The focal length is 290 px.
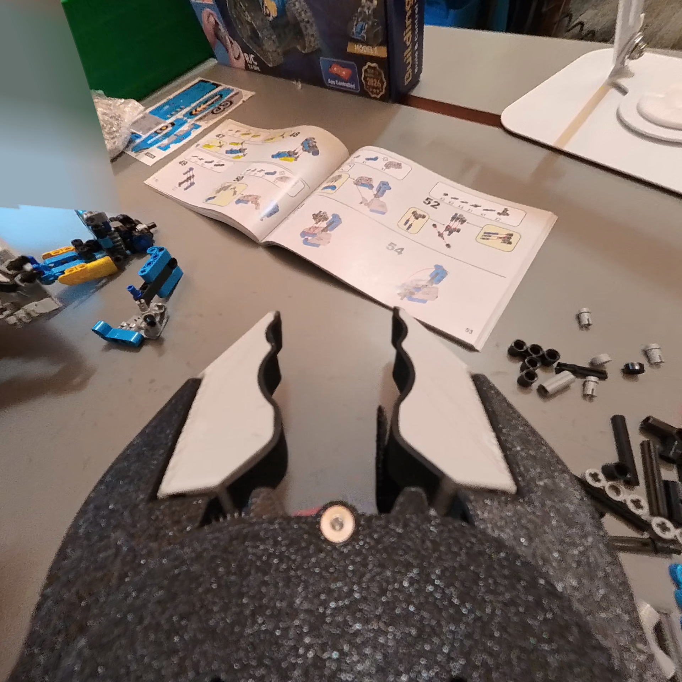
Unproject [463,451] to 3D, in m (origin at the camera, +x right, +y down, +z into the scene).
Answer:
(0.029, 0.026, 0.068)

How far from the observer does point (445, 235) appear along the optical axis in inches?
8.24

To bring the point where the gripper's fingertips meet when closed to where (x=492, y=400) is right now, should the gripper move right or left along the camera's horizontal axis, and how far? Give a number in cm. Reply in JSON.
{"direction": "right", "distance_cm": 4.4}

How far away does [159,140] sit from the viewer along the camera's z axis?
1.148ft

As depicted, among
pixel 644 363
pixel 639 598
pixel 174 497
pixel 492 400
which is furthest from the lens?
pixel 644 363

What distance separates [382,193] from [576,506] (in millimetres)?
227

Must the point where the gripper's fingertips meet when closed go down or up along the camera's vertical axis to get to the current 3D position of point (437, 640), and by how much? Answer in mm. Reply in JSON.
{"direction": "down", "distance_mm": 56}

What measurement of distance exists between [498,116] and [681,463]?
30.2 centimetres

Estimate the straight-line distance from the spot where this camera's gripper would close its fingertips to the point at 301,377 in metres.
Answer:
0.052

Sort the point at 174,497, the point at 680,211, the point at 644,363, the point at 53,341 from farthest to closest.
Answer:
the point at 53,341, the point at 680,211, the point at 644,363, the point at 174,497

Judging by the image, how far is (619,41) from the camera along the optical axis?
0.234 m

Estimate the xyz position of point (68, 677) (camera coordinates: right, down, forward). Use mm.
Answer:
(-35, 43, 36)

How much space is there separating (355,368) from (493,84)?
34.2 cm

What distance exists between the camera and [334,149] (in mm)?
262

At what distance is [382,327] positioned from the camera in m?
0.186

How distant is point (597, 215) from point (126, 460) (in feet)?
0.946

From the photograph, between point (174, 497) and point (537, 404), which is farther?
point (537, 404)

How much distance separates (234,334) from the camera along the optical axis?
0.659 feet

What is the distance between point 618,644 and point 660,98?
37.2cm

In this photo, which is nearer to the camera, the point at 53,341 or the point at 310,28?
the point at 53,341

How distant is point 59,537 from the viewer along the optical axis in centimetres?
15.5

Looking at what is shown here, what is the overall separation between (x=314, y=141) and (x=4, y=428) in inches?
12.69

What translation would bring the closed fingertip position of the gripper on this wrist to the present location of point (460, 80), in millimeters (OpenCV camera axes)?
(130, -265, 156)

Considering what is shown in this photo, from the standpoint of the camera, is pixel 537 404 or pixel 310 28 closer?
pixel 537 404

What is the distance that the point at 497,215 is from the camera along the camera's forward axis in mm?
211

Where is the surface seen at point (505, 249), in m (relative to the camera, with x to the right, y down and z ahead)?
(0.113, -0.063, 0.196)

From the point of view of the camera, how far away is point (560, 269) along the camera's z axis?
0.605 ft
